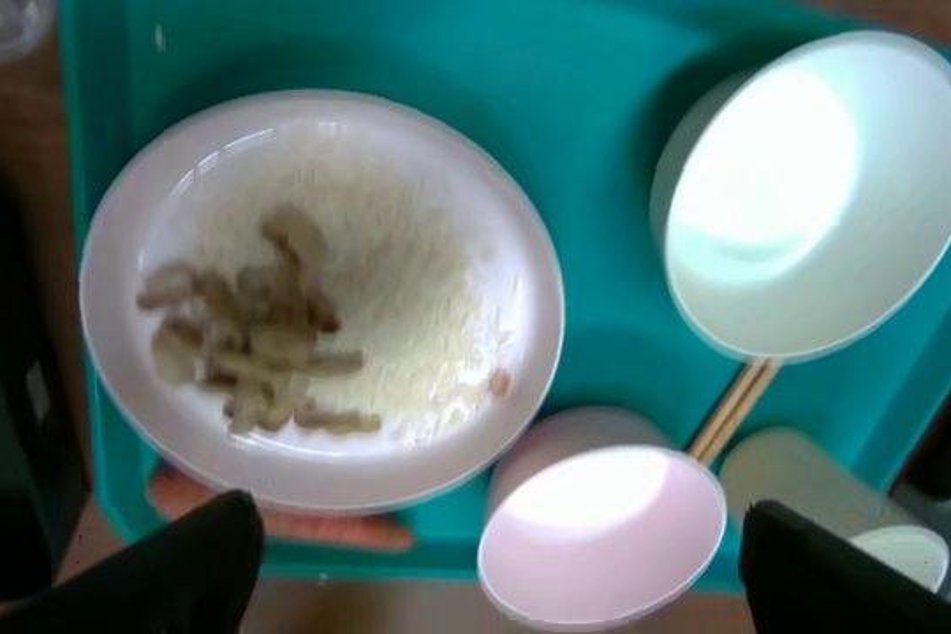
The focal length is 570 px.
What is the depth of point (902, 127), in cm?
21.3
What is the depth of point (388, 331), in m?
0.24
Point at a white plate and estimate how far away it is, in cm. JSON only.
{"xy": [309, 472], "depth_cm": 27.4}
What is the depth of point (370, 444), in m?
0.28
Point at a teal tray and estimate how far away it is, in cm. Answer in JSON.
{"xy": [566, 80], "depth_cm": 21.8}
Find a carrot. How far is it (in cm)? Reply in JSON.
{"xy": [178, 493], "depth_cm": 25.4}
